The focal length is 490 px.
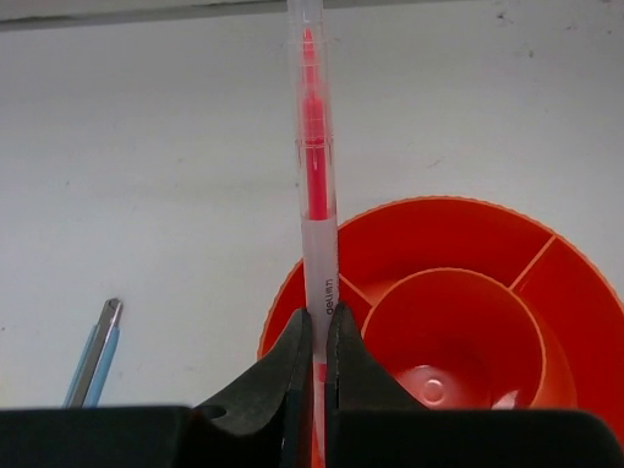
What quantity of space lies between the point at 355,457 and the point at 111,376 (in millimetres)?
304

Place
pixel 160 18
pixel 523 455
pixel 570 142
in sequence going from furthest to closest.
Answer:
pixel 160 18, pixel 570 142, pixel 523 455

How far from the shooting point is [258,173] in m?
0.347

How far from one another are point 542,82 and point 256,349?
27.5 cm

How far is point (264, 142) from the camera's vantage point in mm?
358

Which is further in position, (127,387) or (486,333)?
(127,387)

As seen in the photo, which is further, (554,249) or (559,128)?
(559,128)

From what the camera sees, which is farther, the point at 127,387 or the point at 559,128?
the point at 559,128

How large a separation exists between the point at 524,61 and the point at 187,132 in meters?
0.257

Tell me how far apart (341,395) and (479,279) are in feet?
0.342

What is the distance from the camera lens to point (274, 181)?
1.121 ft

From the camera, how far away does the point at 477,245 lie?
0.695 ft

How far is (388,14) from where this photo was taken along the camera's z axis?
15.60 inches

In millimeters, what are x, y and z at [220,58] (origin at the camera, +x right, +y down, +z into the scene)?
(-73, -142, 403)

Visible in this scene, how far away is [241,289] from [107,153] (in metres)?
0.160

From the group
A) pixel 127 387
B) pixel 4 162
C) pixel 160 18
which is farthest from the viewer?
pixel 160 18

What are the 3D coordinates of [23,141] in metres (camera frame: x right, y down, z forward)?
(-0.226, -0.072, 0.396)

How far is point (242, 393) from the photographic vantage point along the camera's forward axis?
3.24 inches

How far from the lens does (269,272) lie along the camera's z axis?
0.312m

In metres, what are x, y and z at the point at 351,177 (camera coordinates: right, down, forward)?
(0.028, -0.039, 0.334)

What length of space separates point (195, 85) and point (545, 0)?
286mm

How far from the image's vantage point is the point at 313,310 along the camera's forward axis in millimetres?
137

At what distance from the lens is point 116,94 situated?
1.318 feet
